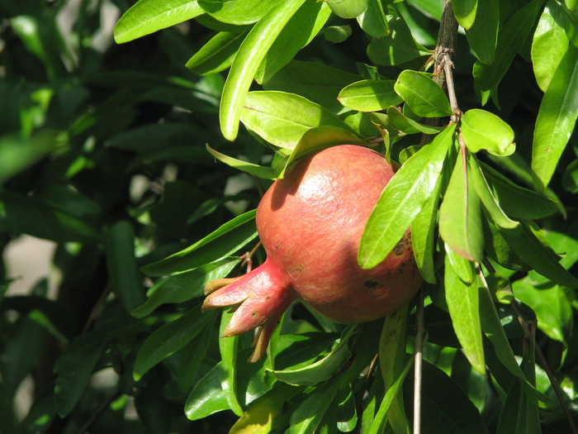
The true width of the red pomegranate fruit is 72 millimeters.
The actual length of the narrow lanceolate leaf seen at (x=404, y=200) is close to 67 millimeters.
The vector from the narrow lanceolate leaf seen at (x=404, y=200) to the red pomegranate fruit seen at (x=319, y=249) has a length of 41 millimeters.
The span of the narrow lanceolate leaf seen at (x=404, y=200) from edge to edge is 16 millimeters.
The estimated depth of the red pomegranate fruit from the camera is 426 millimeters.
